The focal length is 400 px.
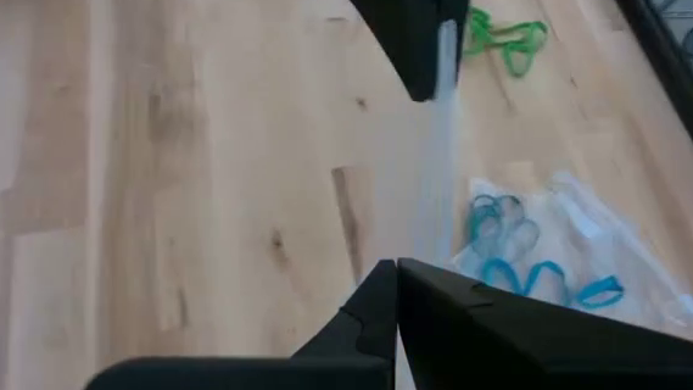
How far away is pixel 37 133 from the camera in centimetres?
30.1

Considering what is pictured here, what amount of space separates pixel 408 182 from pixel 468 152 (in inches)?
2.48

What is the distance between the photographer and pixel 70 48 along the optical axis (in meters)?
0.332

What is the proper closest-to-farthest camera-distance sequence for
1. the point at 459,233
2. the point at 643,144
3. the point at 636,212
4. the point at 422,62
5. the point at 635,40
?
1. the point at 422,62
2. the point at 459,233
3. the point at 636,212
4. the point at 643,144
5. the point at 635,40

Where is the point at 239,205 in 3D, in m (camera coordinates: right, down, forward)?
(-0.080, 0.008, 0.298)

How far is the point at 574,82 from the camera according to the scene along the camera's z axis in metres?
0.386

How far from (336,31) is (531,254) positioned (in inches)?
10.30

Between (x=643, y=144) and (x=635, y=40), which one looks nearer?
(x=643, y=144)

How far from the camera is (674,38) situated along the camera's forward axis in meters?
0.402

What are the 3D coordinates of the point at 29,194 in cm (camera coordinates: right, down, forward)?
(-22.4, 0.0, 28.3)

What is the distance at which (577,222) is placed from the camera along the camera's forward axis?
0.320 metres

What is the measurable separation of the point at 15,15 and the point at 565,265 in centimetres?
49.6

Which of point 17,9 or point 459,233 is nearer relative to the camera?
point 459,233

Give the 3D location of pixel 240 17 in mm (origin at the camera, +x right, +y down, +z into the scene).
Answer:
(-96, -161, 365)

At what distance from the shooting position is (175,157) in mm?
307

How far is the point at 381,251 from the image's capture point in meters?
0.297

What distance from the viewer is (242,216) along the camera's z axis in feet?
0.968

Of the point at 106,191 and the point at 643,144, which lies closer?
the point at 106,191

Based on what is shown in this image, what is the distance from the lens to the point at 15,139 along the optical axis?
0.975ft

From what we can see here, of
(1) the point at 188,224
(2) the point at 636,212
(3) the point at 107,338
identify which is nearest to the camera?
(3) the point at 107,338

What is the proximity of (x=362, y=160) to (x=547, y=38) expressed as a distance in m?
0.250

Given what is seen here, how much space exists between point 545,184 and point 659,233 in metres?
0.110

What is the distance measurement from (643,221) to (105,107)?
0.460 meters
